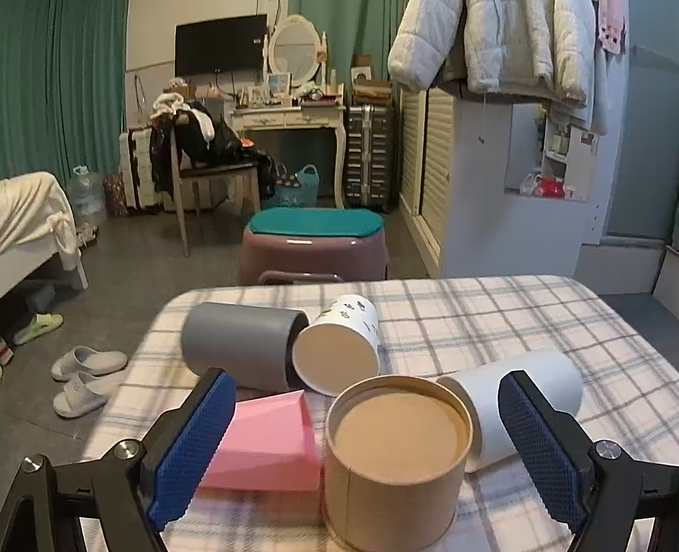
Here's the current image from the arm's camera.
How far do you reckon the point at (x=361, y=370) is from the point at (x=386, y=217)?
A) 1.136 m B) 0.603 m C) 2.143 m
C
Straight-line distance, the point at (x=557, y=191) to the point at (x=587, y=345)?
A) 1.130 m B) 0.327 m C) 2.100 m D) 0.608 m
A
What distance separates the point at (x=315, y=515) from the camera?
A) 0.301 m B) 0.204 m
B
